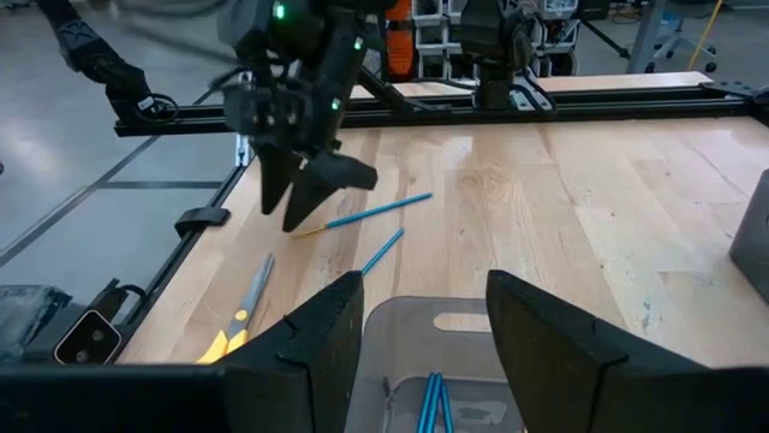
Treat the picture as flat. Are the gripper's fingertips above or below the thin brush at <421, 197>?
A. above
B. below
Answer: B. below
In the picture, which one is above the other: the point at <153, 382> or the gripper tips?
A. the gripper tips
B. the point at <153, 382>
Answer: A. the gripper tips
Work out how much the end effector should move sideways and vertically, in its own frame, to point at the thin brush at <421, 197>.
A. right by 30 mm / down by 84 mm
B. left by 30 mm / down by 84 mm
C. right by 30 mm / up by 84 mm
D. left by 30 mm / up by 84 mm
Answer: A. right by 30 mm / down by 84 mm
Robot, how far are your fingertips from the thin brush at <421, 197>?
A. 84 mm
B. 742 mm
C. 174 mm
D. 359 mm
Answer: D. 359 mm
